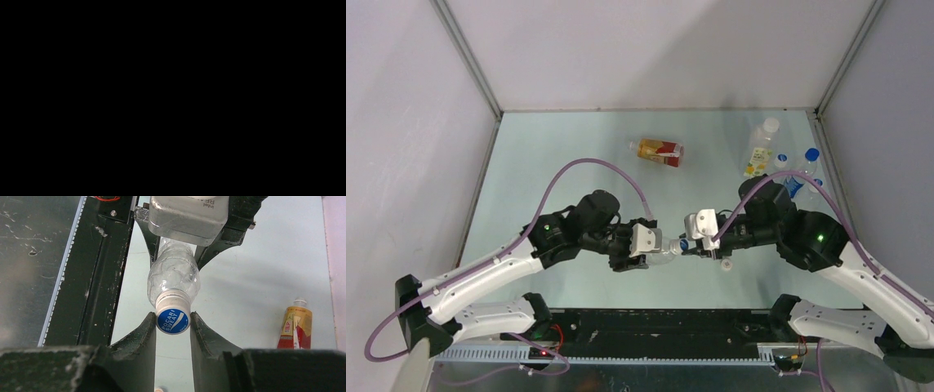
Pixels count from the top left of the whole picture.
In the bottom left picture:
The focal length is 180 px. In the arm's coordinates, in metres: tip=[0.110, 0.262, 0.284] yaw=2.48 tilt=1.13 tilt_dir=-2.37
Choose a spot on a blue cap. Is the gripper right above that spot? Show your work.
Blue cap: at (173, 321)
Spot straight below the gripper: (173, 315)
Error right in the image ≈ -0.004 m
Error up in the image ≈ -0.007 m
Image right, in the arm's axes = (cos(yaw), sin(yaw)) = (cos(2.48), sin(2.48)) = (-0.789, 0.614)
Image up, in the arm's axes = (-sin(yaw), cos(yaw)) = (-0.614, -0.789)
Move = error right * image right + error up * image up = -0.004 * (-0.789, 0.614) + (-0.007) * (-0.614, -0.789) = (0.007, 0.003) m
Goal = tip + move = (0.110, 0.262) + (0.007, 0.003) = (0.117, 0.265) m
Distance to move = sqrt(0.007^2 + 0.003^2) = 0.008 m
Lined up (within 0.02 m)? 0.008 < 0.02, so yes
